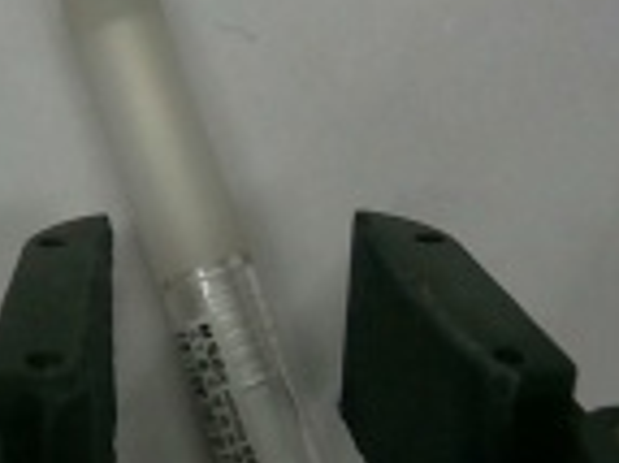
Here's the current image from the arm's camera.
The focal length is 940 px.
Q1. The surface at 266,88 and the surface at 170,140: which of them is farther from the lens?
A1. surface at 266,88

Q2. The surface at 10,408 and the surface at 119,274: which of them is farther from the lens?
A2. surface at 119,274

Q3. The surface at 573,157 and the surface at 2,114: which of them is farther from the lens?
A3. surface at 573,157

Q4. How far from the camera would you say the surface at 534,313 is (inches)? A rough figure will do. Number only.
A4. 5

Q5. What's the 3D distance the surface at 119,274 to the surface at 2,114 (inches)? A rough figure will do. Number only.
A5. 1

